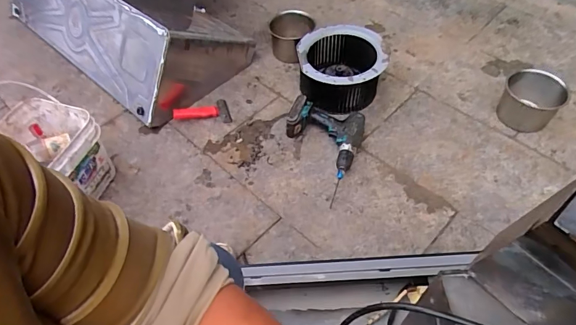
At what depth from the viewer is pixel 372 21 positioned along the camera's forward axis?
1.471 m

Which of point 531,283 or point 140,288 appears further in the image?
point 531,283

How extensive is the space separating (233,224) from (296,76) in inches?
22.19

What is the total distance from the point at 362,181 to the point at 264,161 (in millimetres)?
263

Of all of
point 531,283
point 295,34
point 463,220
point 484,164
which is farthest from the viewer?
point 295,34

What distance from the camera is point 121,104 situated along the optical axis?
120.2cm

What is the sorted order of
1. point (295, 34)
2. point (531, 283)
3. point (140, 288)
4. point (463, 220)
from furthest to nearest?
point (295, 34) > point (463, 220) > point (531, 283) > point (140, 288)

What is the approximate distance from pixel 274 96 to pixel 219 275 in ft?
3.026

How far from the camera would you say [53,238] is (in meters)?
0.238

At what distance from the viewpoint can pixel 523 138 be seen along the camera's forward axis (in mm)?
1104

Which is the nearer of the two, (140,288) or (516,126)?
(140,288)

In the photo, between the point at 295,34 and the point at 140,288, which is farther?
the point at 295,34

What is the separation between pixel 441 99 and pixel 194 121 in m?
0.742

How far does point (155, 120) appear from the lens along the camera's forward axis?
3.697 ft

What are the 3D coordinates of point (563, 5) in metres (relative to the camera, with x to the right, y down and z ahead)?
(1.057, -0.602, 1.513)

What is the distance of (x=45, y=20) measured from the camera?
144.1 centimetres

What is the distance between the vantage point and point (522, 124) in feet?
3.593

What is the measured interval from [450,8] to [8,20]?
175.1cm

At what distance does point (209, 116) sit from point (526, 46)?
1.118 metres

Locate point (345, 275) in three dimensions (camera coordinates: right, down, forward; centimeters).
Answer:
(11.6, 22.7, 79.1)

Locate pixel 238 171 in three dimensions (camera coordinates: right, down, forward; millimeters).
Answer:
(-130, 24, 1046)

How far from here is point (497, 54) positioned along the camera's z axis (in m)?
1.337

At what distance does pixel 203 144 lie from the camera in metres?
1.107
